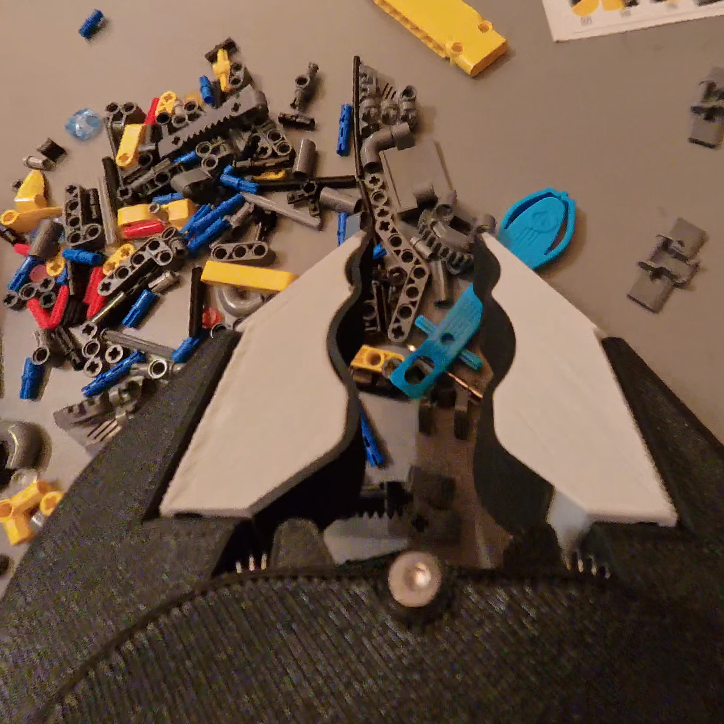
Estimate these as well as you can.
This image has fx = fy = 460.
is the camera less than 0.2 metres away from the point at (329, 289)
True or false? true
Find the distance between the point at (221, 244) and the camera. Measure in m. roughly 0.187 metres
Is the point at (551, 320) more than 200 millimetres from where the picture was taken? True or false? false
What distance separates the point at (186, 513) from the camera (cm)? roughly 7.1 centimetres
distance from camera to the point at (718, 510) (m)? roughly 0.061 metres
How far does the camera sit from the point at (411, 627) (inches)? roughly 2.1 inches
